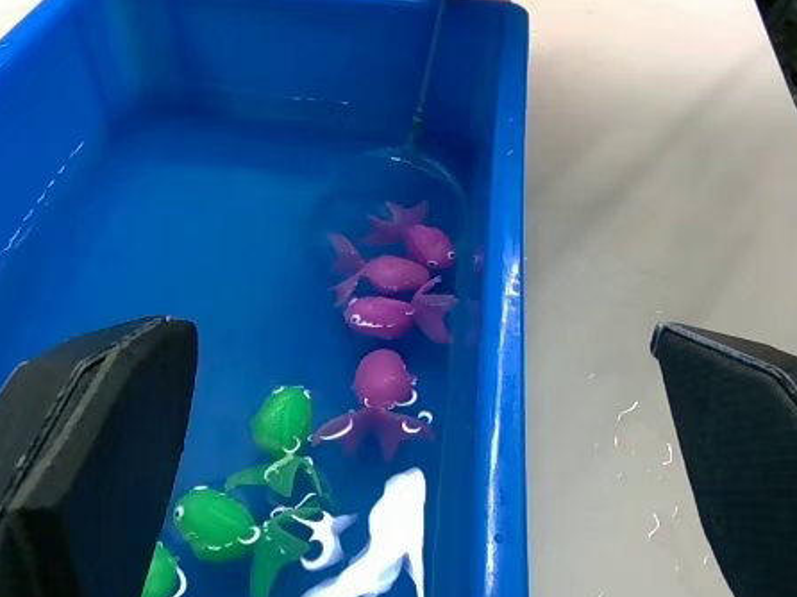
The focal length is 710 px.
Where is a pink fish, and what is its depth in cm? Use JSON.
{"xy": [390, 276], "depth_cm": 24.7}
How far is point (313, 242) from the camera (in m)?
0.270
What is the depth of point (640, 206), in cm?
33.2
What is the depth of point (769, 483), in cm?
7.3
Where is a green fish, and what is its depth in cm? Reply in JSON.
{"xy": [213, 526], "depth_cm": 17.8}
